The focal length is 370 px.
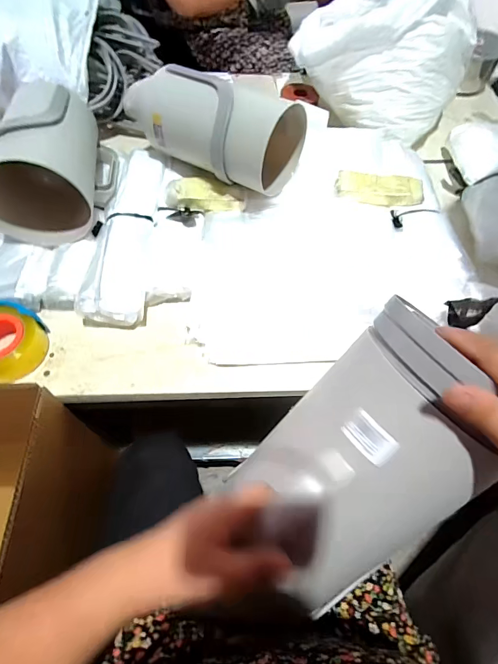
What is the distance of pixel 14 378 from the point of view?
1.814 ft

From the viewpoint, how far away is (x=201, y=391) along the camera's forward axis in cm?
56.6

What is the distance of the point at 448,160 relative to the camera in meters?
0.865

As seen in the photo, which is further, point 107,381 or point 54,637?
point 107,381

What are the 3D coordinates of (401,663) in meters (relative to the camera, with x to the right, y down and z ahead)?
(0.102, 0.221, 0.247)

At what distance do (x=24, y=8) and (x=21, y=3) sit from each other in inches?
0.44

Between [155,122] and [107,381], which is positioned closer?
[107,381]

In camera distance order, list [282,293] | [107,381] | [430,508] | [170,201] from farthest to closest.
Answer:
[170,201] > [282,293] > [107,381] > [430,508]

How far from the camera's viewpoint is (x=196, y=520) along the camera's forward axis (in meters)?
0.268

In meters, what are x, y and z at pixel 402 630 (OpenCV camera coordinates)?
(0.166, 0.323, 0.400)

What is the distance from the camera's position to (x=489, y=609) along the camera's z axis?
621 mm

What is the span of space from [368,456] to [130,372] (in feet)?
1.320

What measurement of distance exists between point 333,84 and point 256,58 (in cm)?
45.6

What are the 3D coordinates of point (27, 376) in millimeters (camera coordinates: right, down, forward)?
(-335, 67, 557)

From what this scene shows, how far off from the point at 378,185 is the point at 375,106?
0.214m

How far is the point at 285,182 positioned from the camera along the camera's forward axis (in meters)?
0.710

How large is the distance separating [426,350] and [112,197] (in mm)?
624

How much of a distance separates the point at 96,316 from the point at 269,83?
0.834 meters

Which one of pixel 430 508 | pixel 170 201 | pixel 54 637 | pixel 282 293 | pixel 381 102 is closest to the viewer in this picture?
pixel 54 637

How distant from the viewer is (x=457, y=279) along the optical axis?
0.597 meters

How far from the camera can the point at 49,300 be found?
1.971ft

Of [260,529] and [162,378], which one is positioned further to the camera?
[162,378]

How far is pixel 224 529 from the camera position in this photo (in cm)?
27.0
